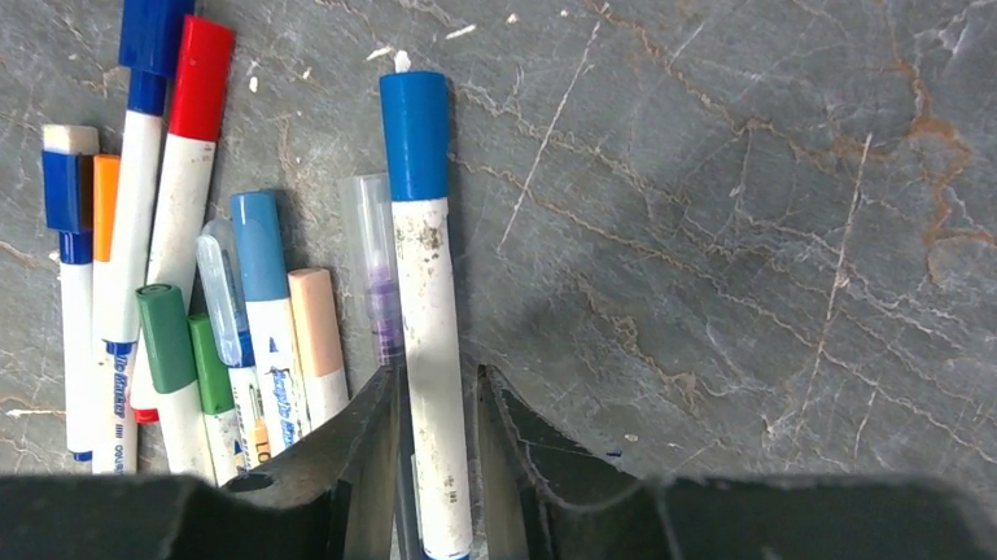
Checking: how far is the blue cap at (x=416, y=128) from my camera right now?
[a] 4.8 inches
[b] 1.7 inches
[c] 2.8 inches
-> a
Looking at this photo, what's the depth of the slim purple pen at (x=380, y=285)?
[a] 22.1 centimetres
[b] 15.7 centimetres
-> b
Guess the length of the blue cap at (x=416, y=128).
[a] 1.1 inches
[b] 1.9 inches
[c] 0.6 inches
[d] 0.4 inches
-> a
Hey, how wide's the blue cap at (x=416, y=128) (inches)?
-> 0.6 inches
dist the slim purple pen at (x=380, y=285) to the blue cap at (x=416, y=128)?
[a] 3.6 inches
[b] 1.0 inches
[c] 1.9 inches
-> c
